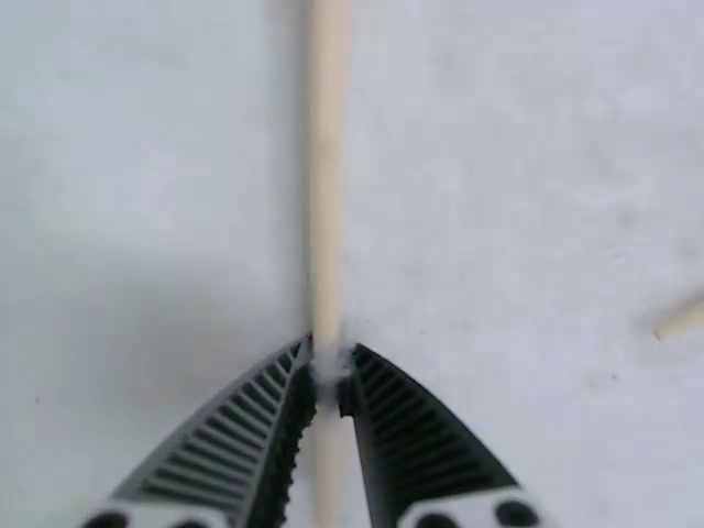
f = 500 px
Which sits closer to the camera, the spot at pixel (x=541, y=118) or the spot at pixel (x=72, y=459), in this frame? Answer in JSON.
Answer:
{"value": "spot at pixel (x=541, y=118)"}
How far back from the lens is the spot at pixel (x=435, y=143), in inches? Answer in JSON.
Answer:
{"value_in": 4.2}
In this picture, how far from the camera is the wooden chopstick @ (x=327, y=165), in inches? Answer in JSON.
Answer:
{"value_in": 4.2}
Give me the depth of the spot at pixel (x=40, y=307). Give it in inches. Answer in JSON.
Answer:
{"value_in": 4.7}
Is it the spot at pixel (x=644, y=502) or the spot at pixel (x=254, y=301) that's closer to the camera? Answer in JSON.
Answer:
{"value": "spot at pixel (x=254, y=301)"}
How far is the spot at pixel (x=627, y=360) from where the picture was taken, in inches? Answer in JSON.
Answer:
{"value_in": 5.3}
